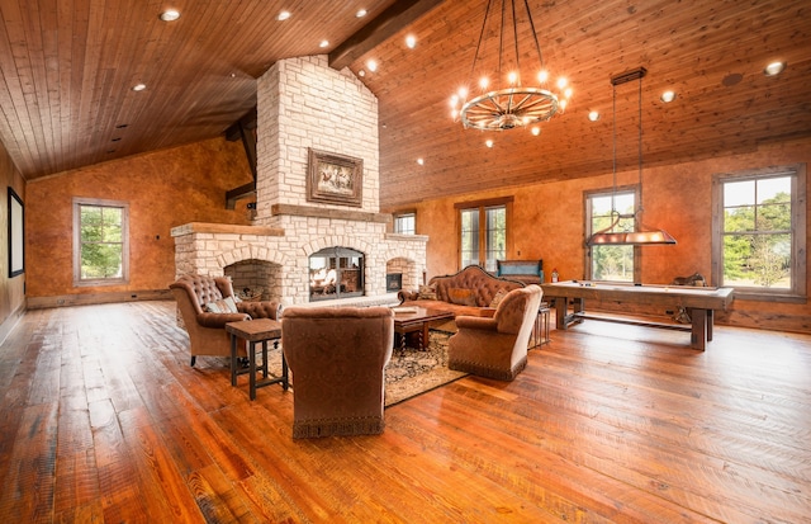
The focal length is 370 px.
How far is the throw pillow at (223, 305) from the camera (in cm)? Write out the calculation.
Endpoints: (205, 305), (236, 305)
Real span ≈ 35.1 cm
Span in the image = 236 - 205 = 31 px
Distance from the camera = focal length * real span / span in the image = 370 * 35.1 / 31 = 418.9 cm
